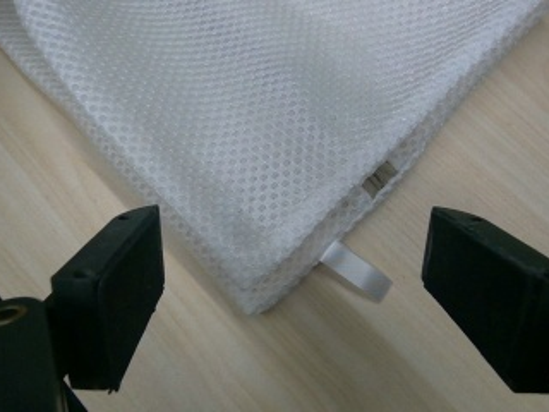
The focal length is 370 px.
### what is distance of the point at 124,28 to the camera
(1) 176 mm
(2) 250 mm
(1)

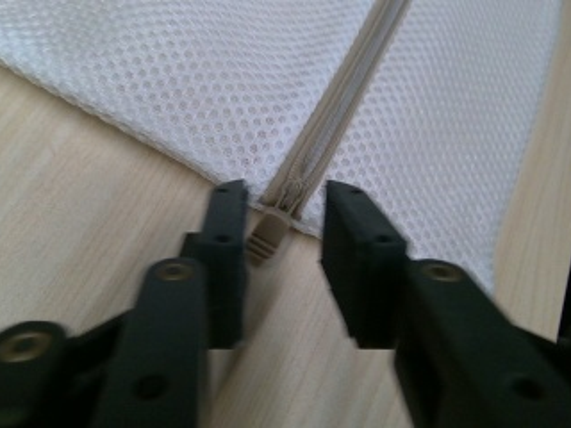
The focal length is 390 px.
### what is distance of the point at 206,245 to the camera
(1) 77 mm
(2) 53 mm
(1)

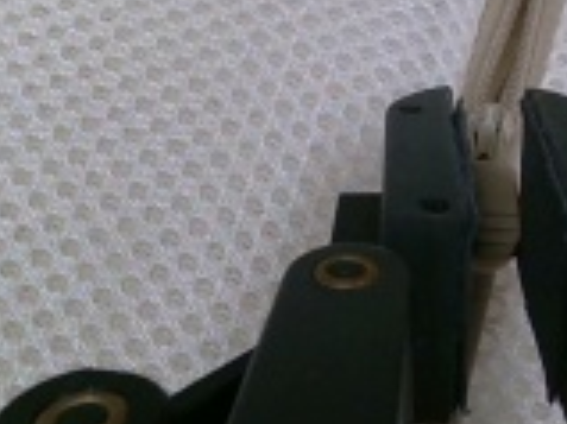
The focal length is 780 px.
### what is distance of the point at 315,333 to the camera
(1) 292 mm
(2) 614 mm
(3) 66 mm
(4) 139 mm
(3)

